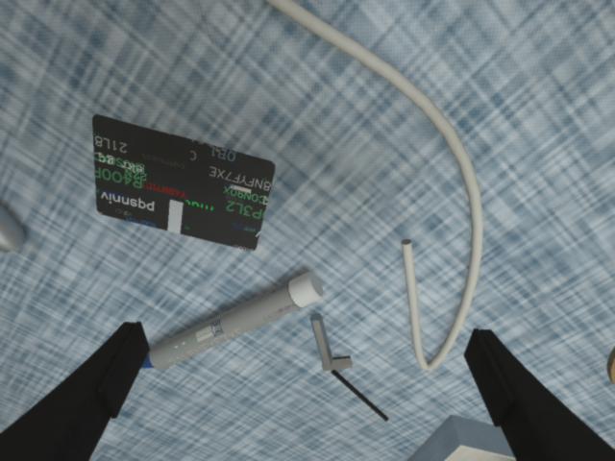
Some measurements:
The side offset from the fingertips to the card at [179, 183] works out to 65 millimetres left.
Relative to the jaws, the side-to-side position of the marker at [236, 321] is 42 millimetres left.
The left/right gap between the gripper fingers and the driver bit at [359, 395] measures 37 millimetres right.
In the left-right direction, the hex key at [325, 347] is displaced from the claw by 10 millimetres right.
The spot at [348, 451] is located 251 millimetres from the end effector's fingertips.
The sideways correction needed to align the end effector with the spot at [598, 163] is 133 millimetres right.
For alignment with the spot at [128, 282], the direction of travel is left.
